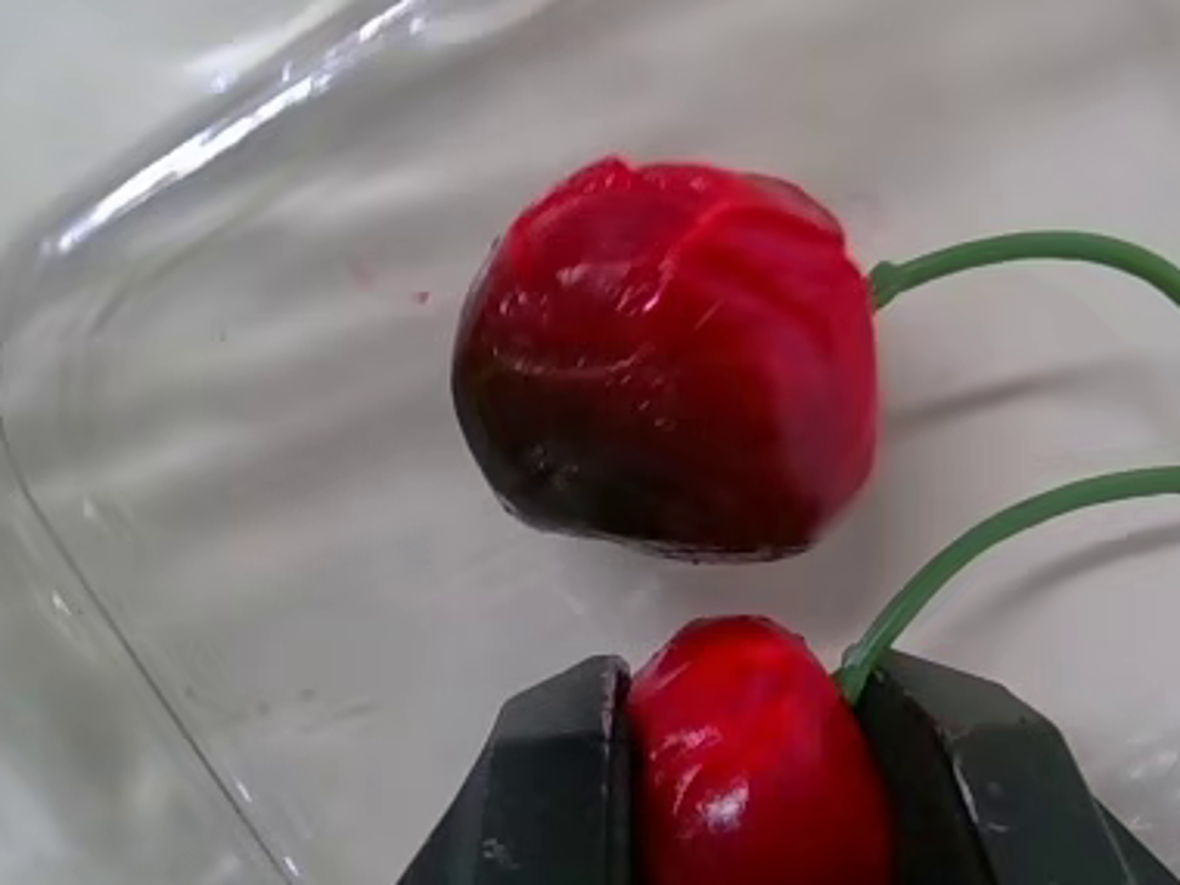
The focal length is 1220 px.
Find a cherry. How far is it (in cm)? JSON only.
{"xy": [662, 364], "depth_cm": 8.2}
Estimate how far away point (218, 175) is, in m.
0.116
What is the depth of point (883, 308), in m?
0.110
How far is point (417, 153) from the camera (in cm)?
11.5
